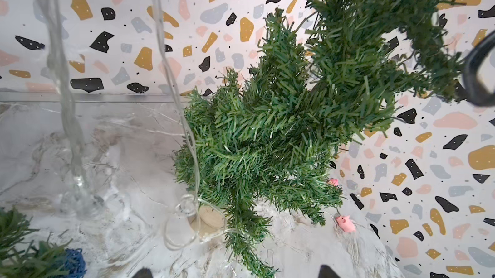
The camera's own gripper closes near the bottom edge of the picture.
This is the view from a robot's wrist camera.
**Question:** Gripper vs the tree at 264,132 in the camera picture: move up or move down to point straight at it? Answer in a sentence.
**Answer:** In the camera picture, the jaws need to travel toward the tree at 264,132 by going up.

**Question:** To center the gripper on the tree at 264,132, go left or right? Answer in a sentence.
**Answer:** The lateral correction needed for the tree at 264,132 is to the right.

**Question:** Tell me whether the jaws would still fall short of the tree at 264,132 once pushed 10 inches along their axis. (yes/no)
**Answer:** No

